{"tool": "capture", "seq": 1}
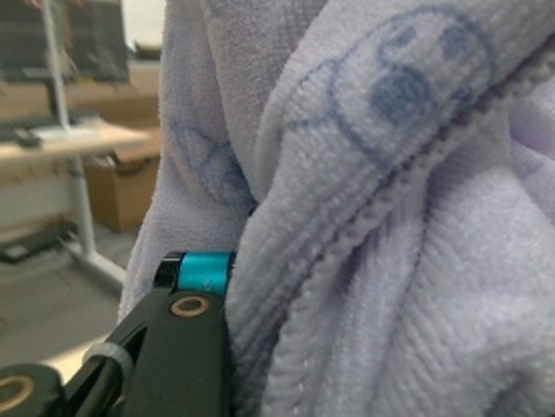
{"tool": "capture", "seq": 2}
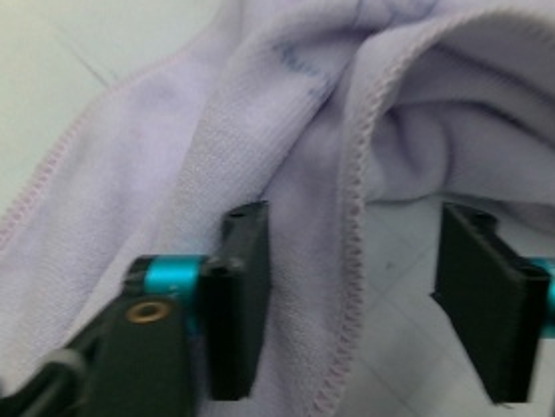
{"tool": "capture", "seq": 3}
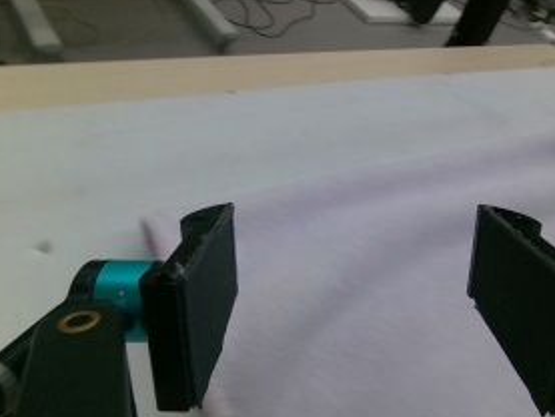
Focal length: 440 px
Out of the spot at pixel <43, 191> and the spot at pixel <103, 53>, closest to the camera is the spot at pixel <43, 191>.
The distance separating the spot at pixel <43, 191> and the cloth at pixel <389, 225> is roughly 6.6 inches.
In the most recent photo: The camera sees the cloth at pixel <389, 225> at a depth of 9.0 inches.
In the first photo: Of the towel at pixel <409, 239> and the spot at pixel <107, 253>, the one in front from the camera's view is the towel at pixel <409, 239>.
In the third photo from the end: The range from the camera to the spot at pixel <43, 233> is 88.0 inches.
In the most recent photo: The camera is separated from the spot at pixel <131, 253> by 7.4 inches.
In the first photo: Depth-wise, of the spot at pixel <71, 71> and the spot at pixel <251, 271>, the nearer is the spot at pixel <251, 271>.
